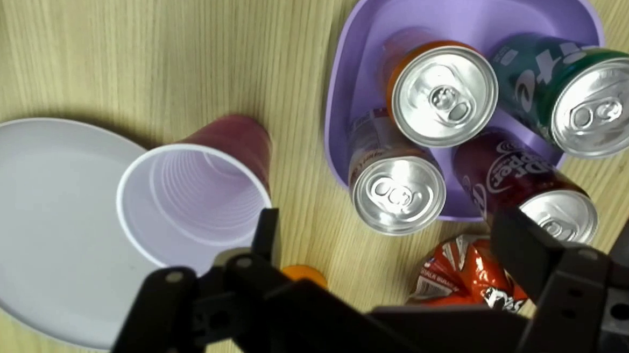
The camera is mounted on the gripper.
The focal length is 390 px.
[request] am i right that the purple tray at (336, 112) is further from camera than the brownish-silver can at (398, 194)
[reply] Yes
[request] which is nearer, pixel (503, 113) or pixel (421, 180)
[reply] Pixel (421, 180)
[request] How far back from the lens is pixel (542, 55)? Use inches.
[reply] 9.1 inches
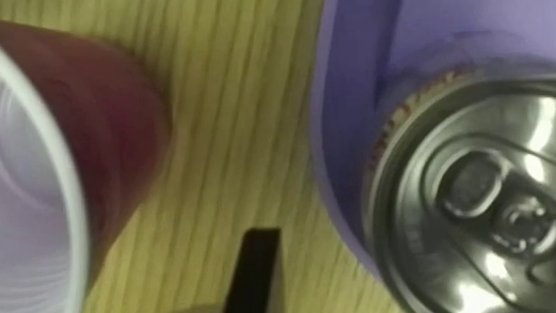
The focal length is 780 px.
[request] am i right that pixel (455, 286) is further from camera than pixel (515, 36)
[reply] No
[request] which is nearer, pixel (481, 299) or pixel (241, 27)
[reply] Pixel (481, 299)
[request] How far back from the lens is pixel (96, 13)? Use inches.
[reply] 9.9 inches
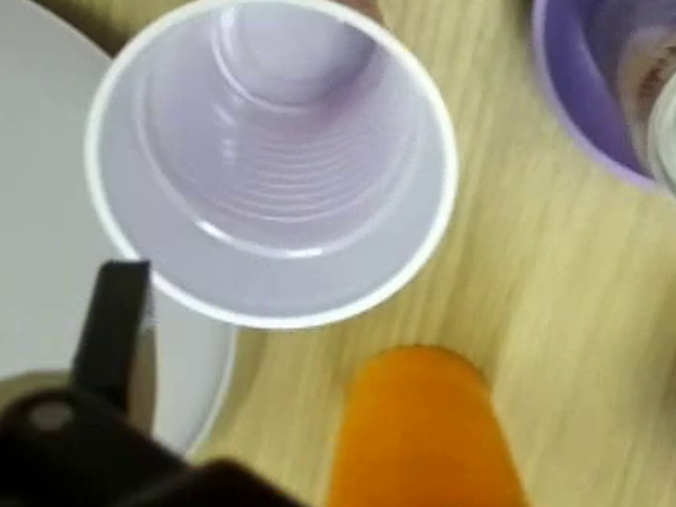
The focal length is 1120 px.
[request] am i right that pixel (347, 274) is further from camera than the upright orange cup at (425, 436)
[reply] No
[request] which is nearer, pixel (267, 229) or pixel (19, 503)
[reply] Pixel (19, 503)
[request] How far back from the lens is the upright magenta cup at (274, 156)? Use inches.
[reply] 13.8 inches
